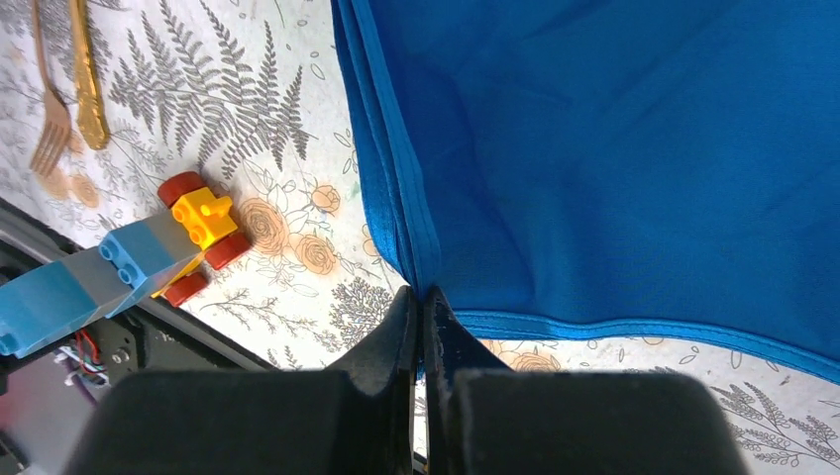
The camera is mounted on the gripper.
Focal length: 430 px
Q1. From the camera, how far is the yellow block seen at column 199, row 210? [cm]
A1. Approximately 25.5 centimeters

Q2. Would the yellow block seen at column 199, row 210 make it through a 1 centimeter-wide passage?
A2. No

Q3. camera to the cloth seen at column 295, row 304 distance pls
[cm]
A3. Approximately 29.0 centimeters

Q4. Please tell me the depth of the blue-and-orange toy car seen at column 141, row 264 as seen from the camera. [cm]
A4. Approximately 23.2 centimeters

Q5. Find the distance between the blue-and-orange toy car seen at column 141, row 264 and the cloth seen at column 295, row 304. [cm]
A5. Approximately 9.4 centimeters

